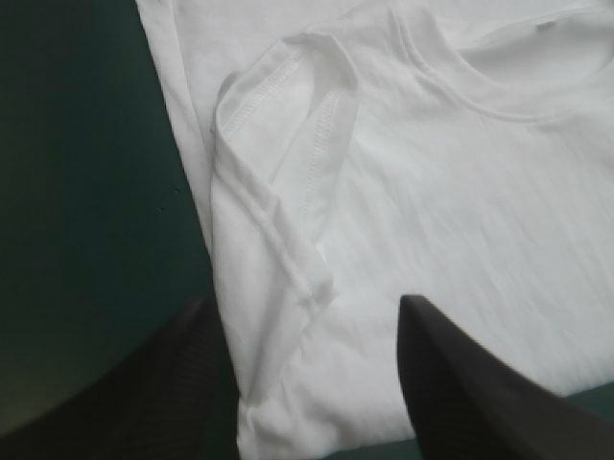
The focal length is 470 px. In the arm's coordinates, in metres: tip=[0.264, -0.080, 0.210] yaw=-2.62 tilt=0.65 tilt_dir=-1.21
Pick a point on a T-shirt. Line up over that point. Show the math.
T-shirt: at (460, 192)
Spot straight below the gripper: (283, 336)
Gap right in the image: about 0.114 m
Gap up in the image: about 0.083 m
Image right, in the arm's axes = (cos(yaw), sin(yaw)) = (cos(-2.62), sin(-2.62)) = (-0.867, -0.498)
Image up, in the arm's axes = (-sin(yaw), cos(yaw)) = (0.498, -0.867)
Move = gap right * image right + gap up * image up = 0.114 * (-0.867, -0.498) + 0.083 * (0.498, -0.867) = (-0.058, -0.129) m
New position = tip + move = (0.264, -0.080) + (-0.058, -0.129) = (0.206, -0.209) m
Length of the move = sqrt((-0.058)^2 + (-0.129)^2) = 0.141 m
Lined up before the move (within 0.02 m)? 0.141 >= 0.02, so no
